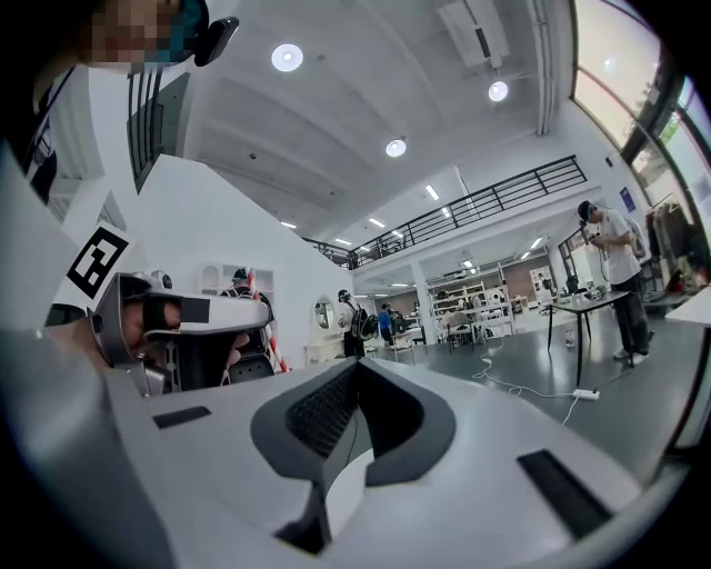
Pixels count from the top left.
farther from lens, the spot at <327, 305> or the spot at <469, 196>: spot at <469, 196>
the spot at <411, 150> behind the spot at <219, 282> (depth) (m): 2.79
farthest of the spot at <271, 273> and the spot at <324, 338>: spot at <324, 338>
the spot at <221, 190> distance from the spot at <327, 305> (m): 2.61
